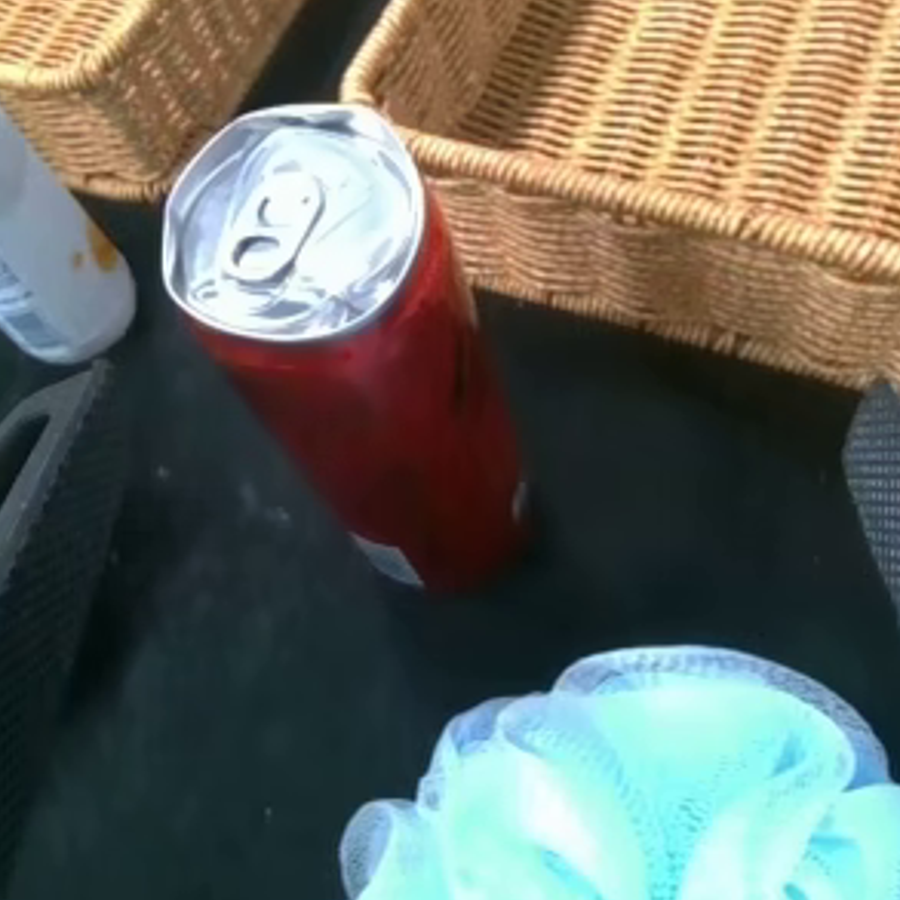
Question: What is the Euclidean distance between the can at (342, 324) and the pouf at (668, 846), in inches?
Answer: 4.2 inches

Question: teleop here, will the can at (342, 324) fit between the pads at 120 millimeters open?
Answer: Yes

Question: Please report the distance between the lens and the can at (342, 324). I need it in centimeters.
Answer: 17.8 centimeters

